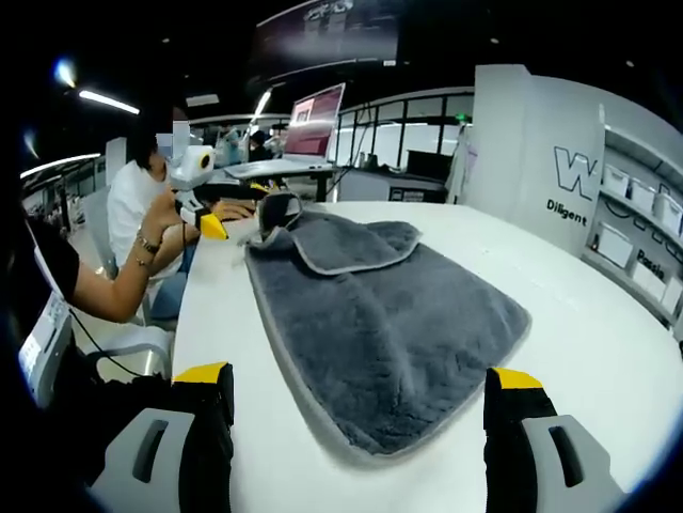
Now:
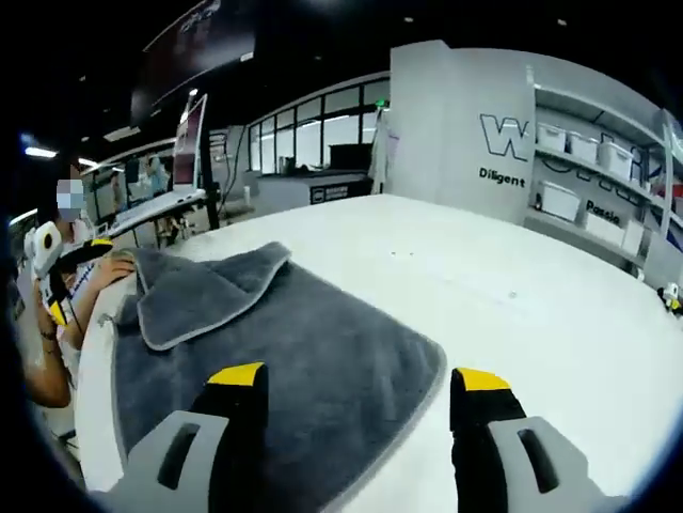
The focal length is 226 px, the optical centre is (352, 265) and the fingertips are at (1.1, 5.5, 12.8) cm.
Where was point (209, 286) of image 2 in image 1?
[364, 238]
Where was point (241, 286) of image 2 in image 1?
[391, 245]
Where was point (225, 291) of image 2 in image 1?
[379, 244]
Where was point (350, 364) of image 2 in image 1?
[479, 305]
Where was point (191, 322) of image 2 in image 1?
[352, 259]
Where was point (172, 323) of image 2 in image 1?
[334, 256]
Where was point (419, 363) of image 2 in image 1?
[518, 314]
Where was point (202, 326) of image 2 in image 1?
[362, 264]
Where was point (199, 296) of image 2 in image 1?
[355, 243]
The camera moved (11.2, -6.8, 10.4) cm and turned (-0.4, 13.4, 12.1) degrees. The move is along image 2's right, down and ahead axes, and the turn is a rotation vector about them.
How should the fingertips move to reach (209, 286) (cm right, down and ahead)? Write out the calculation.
Same point in image 1: (364, 238)
Lens distortion: too large to triangulate
Depth ≈ 24.8 cm
Right of the camera ≈ -18.4 cm
Down from the camera ≈ 2.8 cm
Offset = (right, down, depth) - fingertips = (-18.4, 2.8, 24.8) - (1.1, 5.5, 12.8) = (-19.5, -2.7, 12.0) cm
Between the fingers? no
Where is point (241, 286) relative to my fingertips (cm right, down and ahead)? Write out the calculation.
Same point in image 1: (391, 245)
Lens distortion: too large to triangulate
Depth ≈ 26.3 cm
Right of the camera ≈ -14.1 cm
Down from the camera ≈ 2.7 cm
Offset = (right, down, depth) - fingertips = (-14.1, 2.7, 26.3) - (1.1, 5.5, 12.8) = (-15.2, -2.8, 13.5) cm
Between the fingers? no
